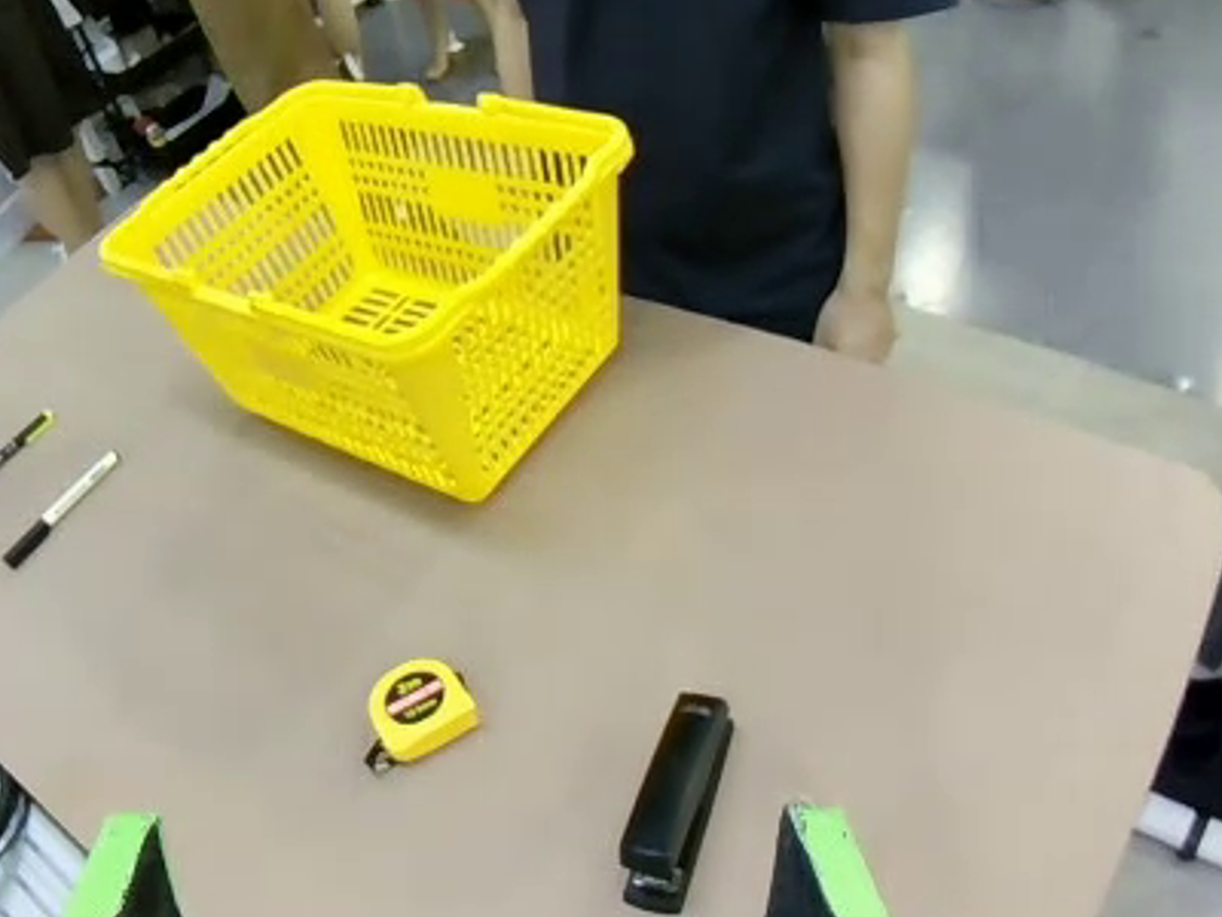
[request] To grasp the tape measure at (423, 707), what opening width is needed? Roughly is fine. Reply in plain English.
[reply] The tape measure at (423, 707) is roughly 6 cm across.
[request] Depth reading at the tape measure at (423, 707)? Roughly is fine. Reply in plain English.
[reply] In this image, the depth of the tape measure at (423, 707) is roughly 67 cm.
